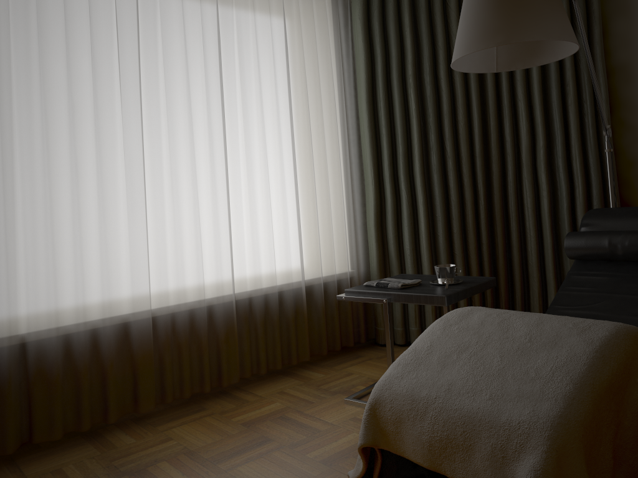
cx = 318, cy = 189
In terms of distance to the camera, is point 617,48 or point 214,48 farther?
point 617,48

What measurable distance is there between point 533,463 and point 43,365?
189 cm

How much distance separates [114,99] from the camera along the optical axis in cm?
252

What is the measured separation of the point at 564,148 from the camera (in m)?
3.35

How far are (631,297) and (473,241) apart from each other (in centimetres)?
118

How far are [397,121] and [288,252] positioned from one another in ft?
3.53

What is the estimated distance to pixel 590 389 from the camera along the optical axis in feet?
4.54

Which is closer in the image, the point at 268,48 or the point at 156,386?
the point at 156,386

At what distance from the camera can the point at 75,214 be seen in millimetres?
2336

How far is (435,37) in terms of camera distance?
3.43 m

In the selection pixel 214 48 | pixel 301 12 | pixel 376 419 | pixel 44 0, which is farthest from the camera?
pixel 301 12

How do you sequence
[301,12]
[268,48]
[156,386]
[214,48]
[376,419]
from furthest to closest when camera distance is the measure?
[301,12] > [268,48] > [214,48] > [156,386] > [376,419]

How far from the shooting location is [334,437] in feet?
7.11

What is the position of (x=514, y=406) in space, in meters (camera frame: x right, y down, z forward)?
(0.49, 0.55, 1.39)

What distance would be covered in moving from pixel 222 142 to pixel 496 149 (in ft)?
5.56

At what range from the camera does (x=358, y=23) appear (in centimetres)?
344

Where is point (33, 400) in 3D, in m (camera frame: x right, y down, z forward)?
(-1.15, 0.85, 2.21)

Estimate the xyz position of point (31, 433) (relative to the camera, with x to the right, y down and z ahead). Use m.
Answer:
(-1.16, 0.98, 2.21)

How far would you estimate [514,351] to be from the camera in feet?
5.22

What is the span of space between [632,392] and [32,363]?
2.14 m

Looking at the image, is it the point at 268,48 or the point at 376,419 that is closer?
the point at 376,419

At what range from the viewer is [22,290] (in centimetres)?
225

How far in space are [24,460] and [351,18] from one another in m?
2.91
